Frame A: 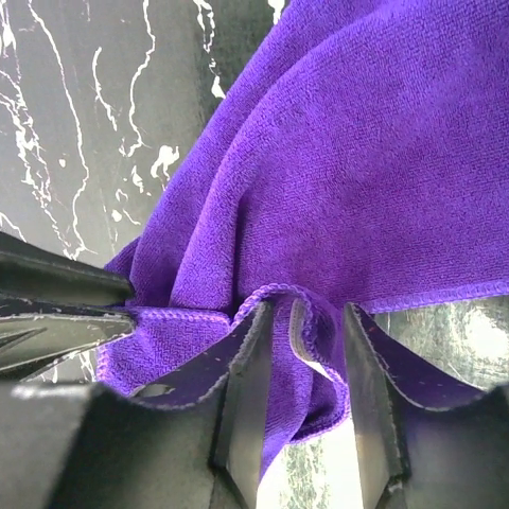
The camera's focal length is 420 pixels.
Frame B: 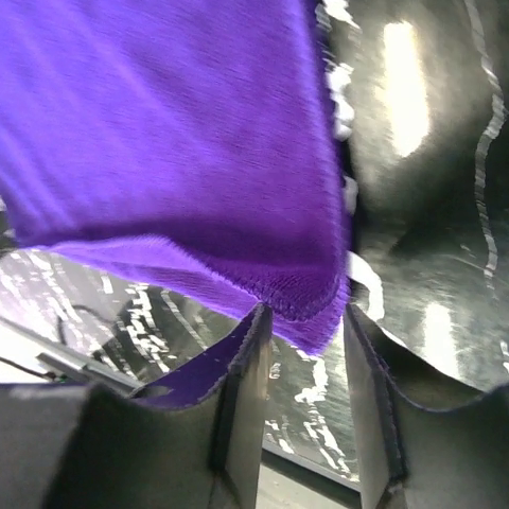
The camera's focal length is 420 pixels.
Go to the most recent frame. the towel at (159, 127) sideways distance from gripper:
Left: 59 millimetres
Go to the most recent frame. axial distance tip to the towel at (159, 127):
67 millimetres
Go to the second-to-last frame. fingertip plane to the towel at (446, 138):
47 millimetres
